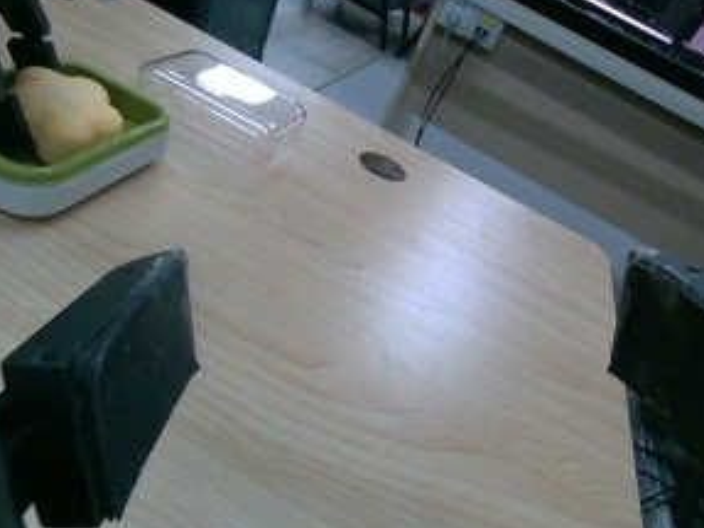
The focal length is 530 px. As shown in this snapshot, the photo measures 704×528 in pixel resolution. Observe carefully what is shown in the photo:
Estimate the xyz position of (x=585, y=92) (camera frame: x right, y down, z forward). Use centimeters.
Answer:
(52.7, -38.7, 117.7)

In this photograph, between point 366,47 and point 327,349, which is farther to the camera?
point 366,47

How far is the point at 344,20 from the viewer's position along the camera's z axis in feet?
8.982

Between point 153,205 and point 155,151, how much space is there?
0.040 metres

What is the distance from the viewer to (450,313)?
36.3 centimetres

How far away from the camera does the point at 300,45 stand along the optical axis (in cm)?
219.8

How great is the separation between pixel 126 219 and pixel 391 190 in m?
0.228

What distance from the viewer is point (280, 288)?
0.328m

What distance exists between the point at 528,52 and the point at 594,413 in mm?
1054

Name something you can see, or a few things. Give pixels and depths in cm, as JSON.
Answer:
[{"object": "soap", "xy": [67, 109], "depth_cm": 30.9}]

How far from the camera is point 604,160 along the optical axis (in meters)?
1.225

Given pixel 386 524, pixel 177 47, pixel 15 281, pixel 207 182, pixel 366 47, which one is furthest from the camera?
pixel 366 47

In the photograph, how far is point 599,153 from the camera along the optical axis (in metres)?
1.223

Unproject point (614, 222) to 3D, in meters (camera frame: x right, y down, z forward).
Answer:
(0.646, -0.102, 1.280)

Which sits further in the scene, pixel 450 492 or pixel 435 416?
pixel 435 416

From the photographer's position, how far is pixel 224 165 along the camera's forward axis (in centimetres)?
41.3

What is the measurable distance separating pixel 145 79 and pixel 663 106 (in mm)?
1114

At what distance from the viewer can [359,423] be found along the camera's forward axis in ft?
0.881
